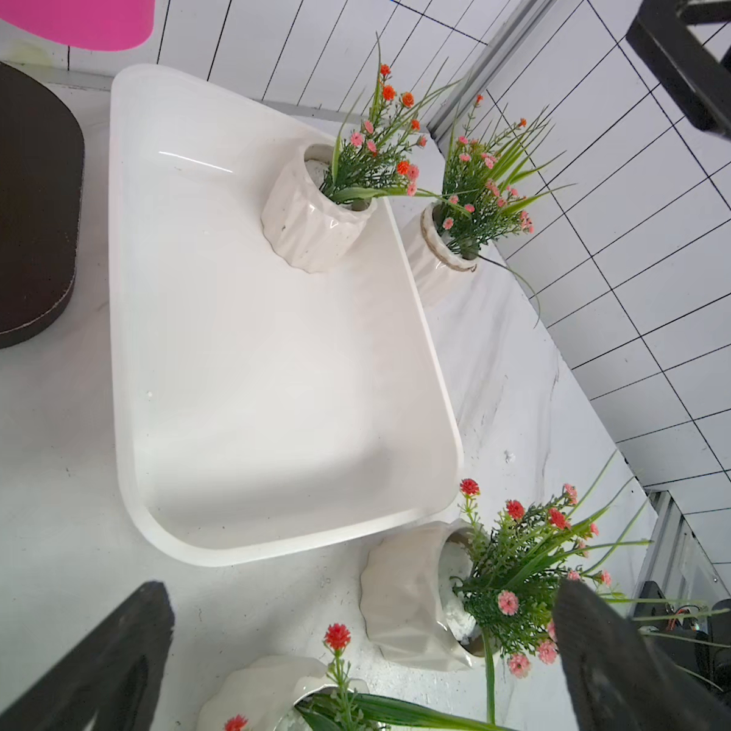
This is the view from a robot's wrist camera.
Report the horizontal and vertical correction that brings the gripper in line with the potted gypsophila at <287, 694>. Measure in centimeters. Number only. Positive means right and up.
=> (-3.1, -13.3)
Quick one: lateral offset from the jaws to the flower pot at <311, 229>, in centimeters? Number only. Positive means right.
=> -3.5
how far in front of the tool tip is the flower pot at <311, 229>, along the approach
Measure in centimeters. Number only.
=> 32.2
how far do I still have to push forward to be even with the potted gypsophila at <287, 694>
Measure in centimeters. Number only.
=> 4.7
